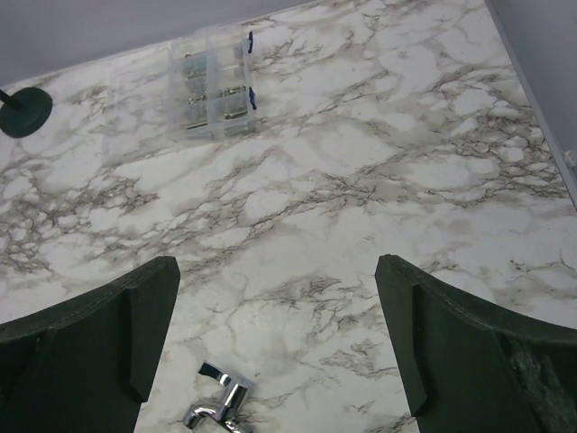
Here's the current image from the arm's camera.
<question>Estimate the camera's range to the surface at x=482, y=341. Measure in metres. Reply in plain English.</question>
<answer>The camera sees the surface at x=482, y=341 at a depth of 0.068 metres.</answer>
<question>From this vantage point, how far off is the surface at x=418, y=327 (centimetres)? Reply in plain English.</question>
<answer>Seen from the camera, the surface at x=418, y=327 lies at a depth of 10.3 centimetres.</answer>
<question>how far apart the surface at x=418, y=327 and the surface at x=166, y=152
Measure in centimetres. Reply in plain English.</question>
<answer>The surface at x=418, y=327 and the surface at x=166, y=152 are 55.4 centimetres apart.</answer>
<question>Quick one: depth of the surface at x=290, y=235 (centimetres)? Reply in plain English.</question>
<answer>The camera is separated from the surface at x=290, y=235 by 48.7 centimetres.</answer>
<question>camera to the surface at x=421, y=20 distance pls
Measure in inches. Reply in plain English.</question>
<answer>The distance between the lens and the surface at x=421, y=20 is 22.3 inches.</answer>
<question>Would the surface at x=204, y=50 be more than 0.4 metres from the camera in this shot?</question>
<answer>yes</answer>
